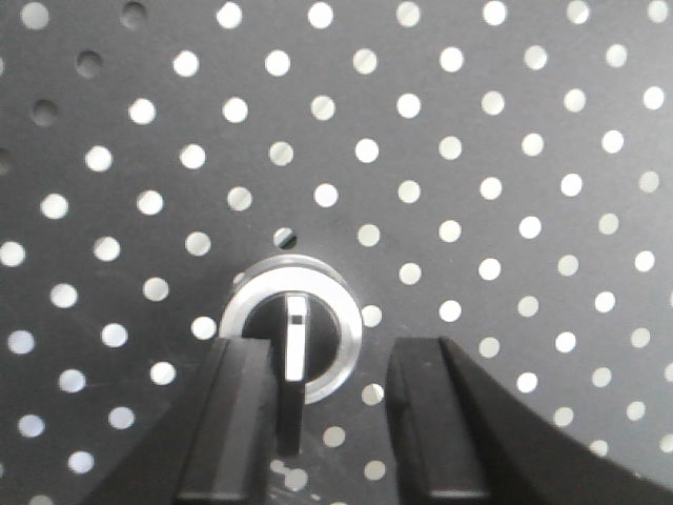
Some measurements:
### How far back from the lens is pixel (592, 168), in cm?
Estimated at 16.4 cm.

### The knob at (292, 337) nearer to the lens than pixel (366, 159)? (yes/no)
Yes

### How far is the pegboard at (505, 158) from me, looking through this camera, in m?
About 0.164 m.

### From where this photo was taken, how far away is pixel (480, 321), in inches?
Roughly 6.6 in.

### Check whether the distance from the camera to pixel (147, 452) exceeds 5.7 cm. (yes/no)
Yes

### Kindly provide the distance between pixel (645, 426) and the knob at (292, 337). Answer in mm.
My estimate is 115 mm.

